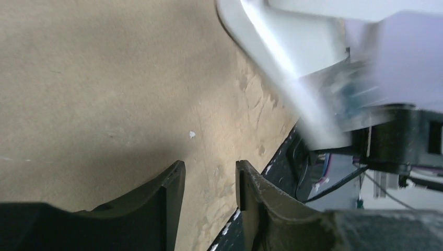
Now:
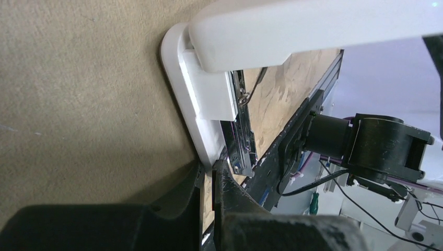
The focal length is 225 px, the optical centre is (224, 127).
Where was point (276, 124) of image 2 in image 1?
[276, 131]
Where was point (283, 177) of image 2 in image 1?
[299, 183]
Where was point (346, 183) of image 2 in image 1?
[398, 185]
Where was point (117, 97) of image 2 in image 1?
[91, 126]
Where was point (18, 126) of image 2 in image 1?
[10, 157]
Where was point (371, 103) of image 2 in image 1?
[394, 93]
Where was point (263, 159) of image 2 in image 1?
[269, 167]
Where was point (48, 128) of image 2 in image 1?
[34, 156]
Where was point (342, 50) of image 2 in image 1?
[348, 48]
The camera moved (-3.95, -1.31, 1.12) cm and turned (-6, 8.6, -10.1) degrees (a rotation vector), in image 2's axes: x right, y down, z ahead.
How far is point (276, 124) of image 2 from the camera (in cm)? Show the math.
Same point in image 1: (276, 131)
Lens distortion: small
Corrected for the turn = (276, 131) rotated by (6, -8.6, 10.1) degrees = (242, 114)
Disparity in x = 242 - 276 = -34 px
Pixels from centre = 242 - 224 = 18 px
Depth = (focal length · move right - pixels from centre · move ahead) / disparity = (225 · (-3.95) - 18 · 1.12) / (-34) = (-888.75 - 20.16) / (-34) = -908.91 / (-34) = 26.7 cm
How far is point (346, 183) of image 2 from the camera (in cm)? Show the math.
Same point in image 1: (398, 185)
Lens distortion: small
Corrected for the turn = (398, 185) rotated by (6, -8.6, 10.1) degrees = (337, 180)
Disparity in x = 337 - 346 = -9 px, too small to triangulate
Depth by eye ≈ 121.2 cm
